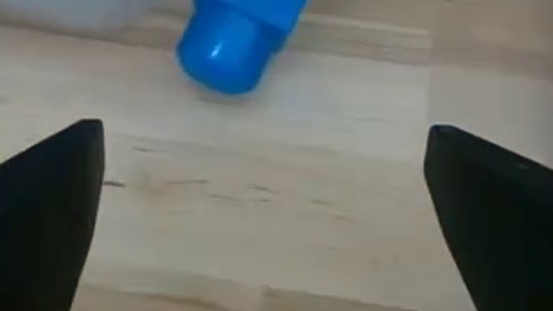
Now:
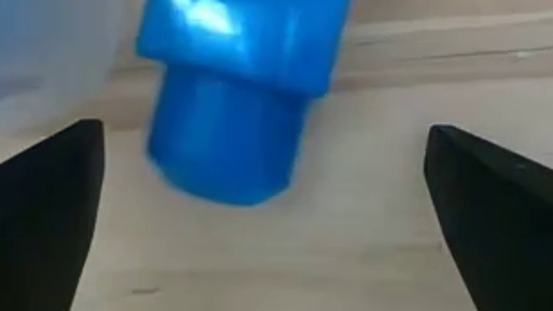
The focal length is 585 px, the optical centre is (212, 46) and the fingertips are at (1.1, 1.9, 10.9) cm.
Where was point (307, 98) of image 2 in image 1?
[280, 34]
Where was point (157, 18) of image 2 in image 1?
out of view
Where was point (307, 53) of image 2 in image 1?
[286, 8]
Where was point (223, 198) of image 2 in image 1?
[215, 86]
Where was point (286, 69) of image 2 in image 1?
[272, 13]
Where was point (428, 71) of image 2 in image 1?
[339, 47]
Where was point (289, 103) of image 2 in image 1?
[269, 36]
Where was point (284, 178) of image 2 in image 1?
[253, 83]
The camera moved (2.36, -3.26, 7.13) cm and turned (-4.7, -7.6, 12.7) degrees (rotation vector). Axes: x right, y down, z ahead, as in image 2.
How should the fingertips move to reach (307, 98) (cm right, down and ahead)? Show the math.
Same point in image 1: (280, 34)
Lens distortion: small
Corrected for the turn = (280, 34) rotated by (4.7, 7.6, -12.7) degrees = (351, -39)
Parallax in y = -39 − 98 = -137 px
Pixels from centre = -39 − 46 = -85 px
Depth = (focal length × move down − pixels from centre × move ahead) ÷ parallax = (585 × (-3.26) − (-85) × 7.13) ÷ (-137) = (-1907.1 − (-606.05)) ÷ (-137) = -1301.05 ÷ (-137) = 9.5 cm
Right of the camera = (x − centre x) × depth ÷ focal length = (307 − 212) × 9.5 ÷ 585 = 1.5 cm
Down from the camera = (y − centre y) × depth ÷ focal length = (98 − 46) × 9.5 ÷ 585 = 0.8 cm
Offset = (right, down, depth) − fingertips = (1.5, 0.8, 9.5) − (1.1, 1.9, 10.9) = (0.4, -1.1, -1.4) cm
Between the fingers? maybe
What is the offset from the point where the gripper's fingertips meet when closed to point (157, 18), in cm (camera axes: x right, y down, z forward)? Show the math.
Same point in image 1: out of view, so can't triangulate
Estimated depth ≈ 9.6 cm
Right of the camera = (x − centre x) × depth ÷ focal length = (157 − 212) × 9.6 ÷ 585 = -0.9 cm
Down from the camera = (y − centre y) × depth ÷ focal length = (18 − 46) × 9.6 ÷ 585 = -0.5 cm
Offset = (right, down, depth) − fingertips = (-0.9, -0.5, 9.6) − (1.1, 1.9, 10.9) = (-2.0, -2.4, -1.3) cm
Between the fingers? no
